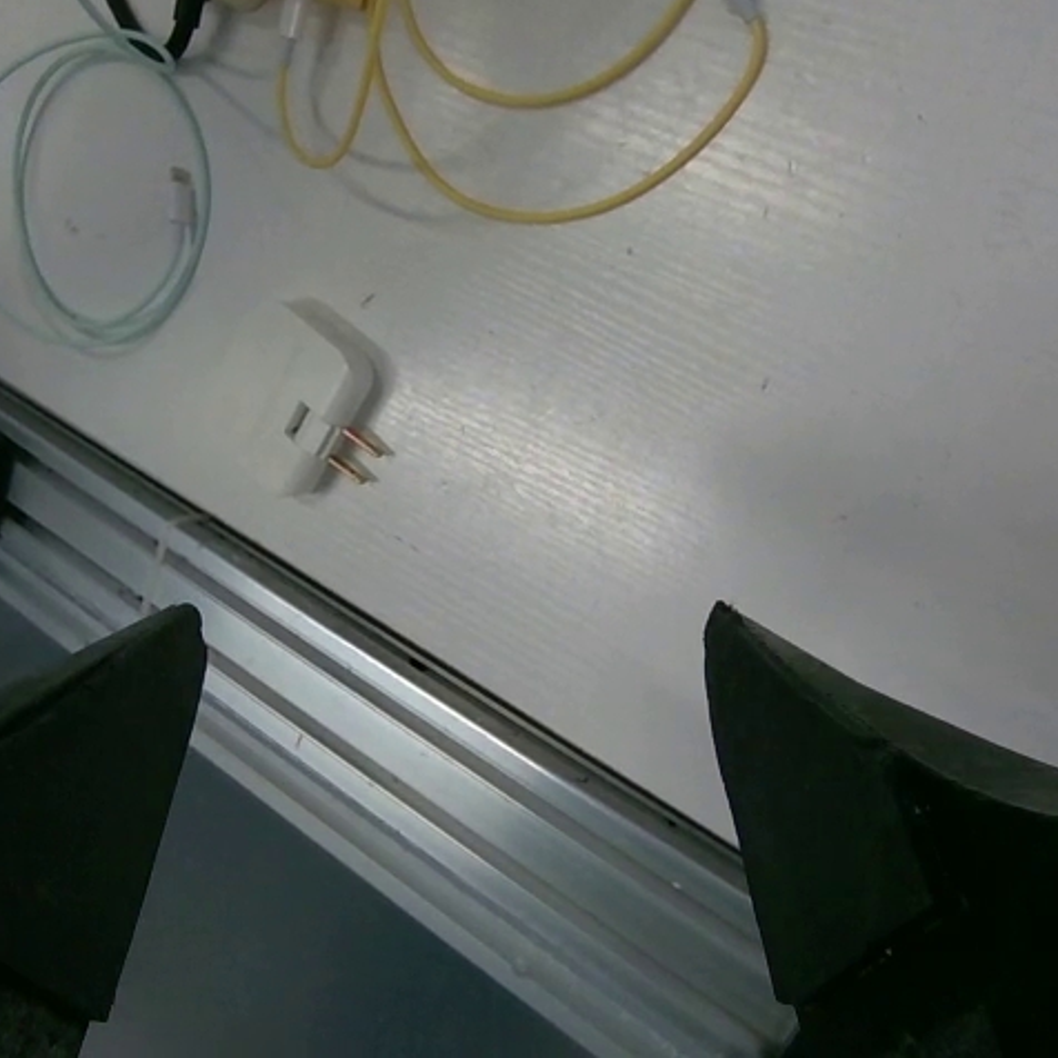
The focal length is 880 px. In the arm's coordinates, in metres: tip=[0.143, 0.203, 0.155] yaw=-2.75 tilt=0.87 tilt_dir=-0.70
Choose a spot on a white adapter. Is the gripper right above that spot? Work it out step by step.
White adapter: at (301, 358)
Spot straight below the gripper: (691, 528)
Offset right in the image ≈ -0.142 m
Offset up in the image ≈ 0.055 m
Image right, in the arm's axes = (cos(yaw), sin(yaw)) = (cos(-2.75), sin(-2.75)) = (-0.924, -0.382)
Image up, in the arm's axes = (-sin(yaw), cos(yaw)) = (0.382, -0.924)
Move = offset right * image right + offset up * image up = -0.142 * (-0.924, -0.382) + 0.055 * (0.382, -0.924) = (0.152, 0.003) m
Target = tip + move = (0.143, 0.203) + (0.152, 0.003) = (0.295, 0.206) m
Distance to move = sqrt(0.152^2 + 0.003^2) = 0.152 m
Lined up (within 0.02 m)? 0.152 >= 0.02, so no
